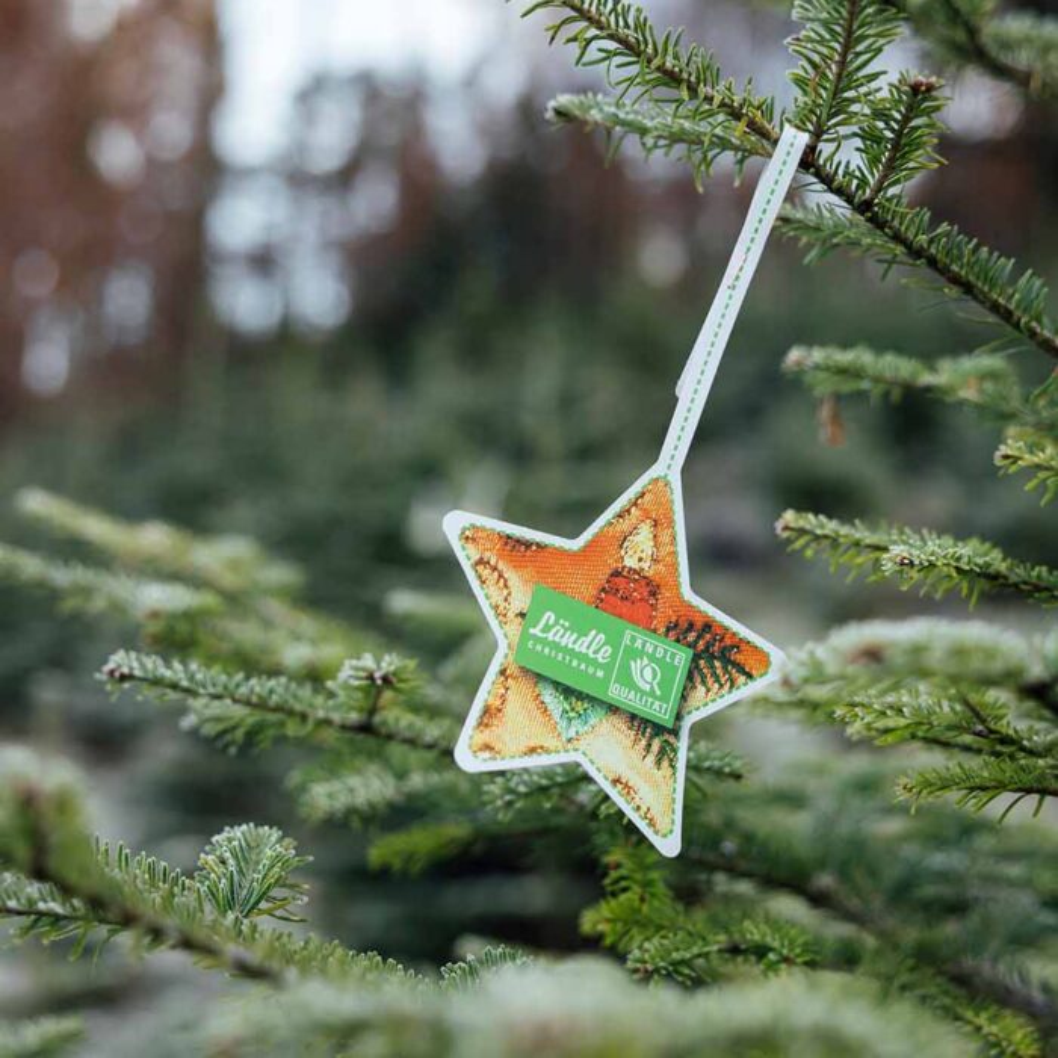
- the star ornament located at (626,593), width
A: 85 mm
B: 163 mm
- A: 85 mm
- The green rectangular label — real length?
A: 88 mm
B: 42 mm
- B: 42 mm
